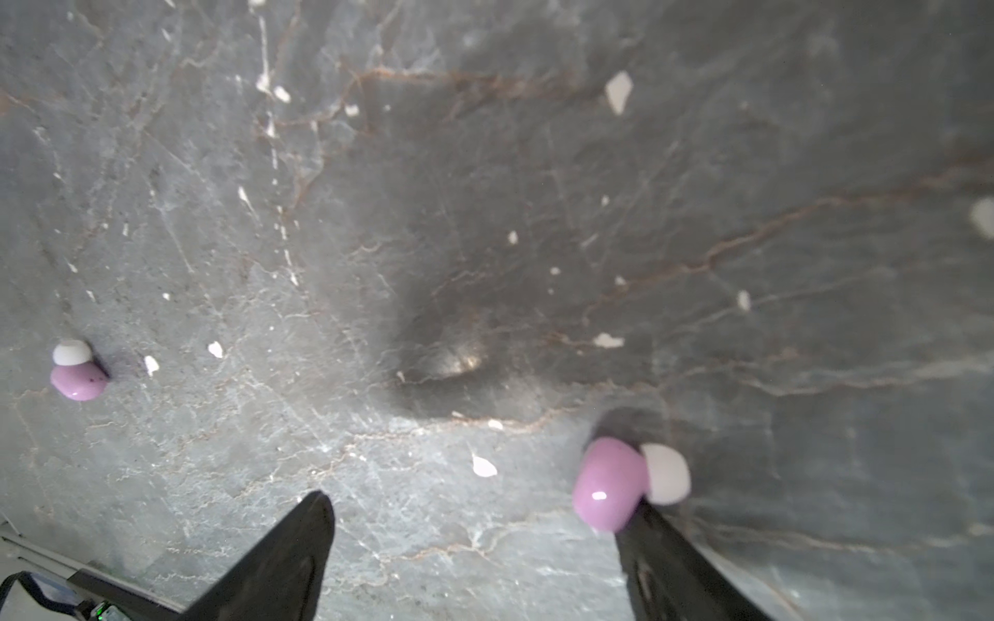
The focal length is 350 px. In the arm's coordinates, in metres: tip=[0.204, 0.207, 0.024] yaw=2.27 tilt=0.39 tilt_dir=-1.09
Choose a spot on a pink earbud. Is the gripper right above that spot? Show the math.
Pink earbud: pixel (607, 484)
Going straight down, the gripper lands at: (491, 467)
Offset right in the image ≈ 0.032 m
Offset up in the image ≈ 0.018 m, ignoring height (the point only appears below the landing spot because of the viewpoint)
Image right, in the arm's axes = (cos(yaw), sin(yaw)) = (cos(2.27), sin(2.27)) = (-0.644, 0.765)
Image up, in the arm's axes = (-sin(yaw), cos(yaw)) = (-0.765, -0.644)
Move = offset right * image right + offset up * image up = 0.032 * (-0.644, 0.765) + 0.018 * (-0.765, -0.644) = (-0.034, 0.013) m
New position = tip + move = (0.204, 0.207) + (-0.034, 0.013) = (0.170, 0.220) m
Length of the move = sqrt((-0.034)^2 + 0.013^2) = 0.036 m
Lined up (within 0.02 m)? 0.036 >= 0.02, so no
